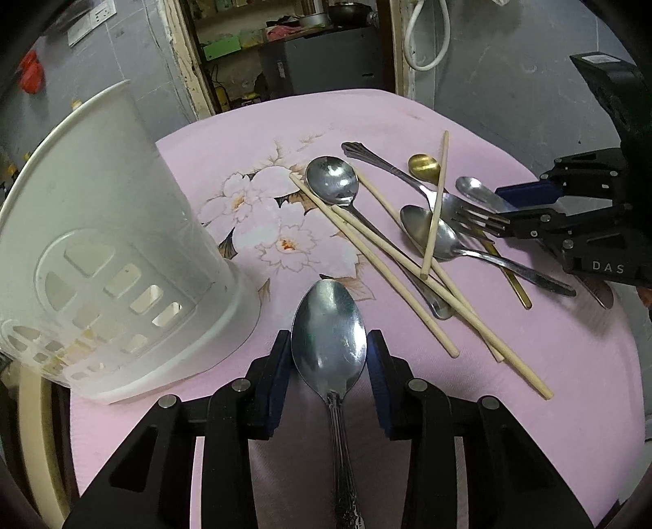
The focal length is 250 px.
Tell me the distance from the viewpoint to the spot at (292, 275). about 0.147 m
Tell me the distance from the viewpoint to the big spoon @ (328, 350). about 0.108 m
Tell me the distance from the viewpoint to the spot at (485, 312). about 0.119 m
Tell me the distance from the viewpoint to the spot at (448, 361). about 0.109 m
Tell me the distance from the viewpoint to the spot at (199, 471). about 0.085 m
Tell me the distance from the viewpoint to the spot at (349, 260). about 0.152 m
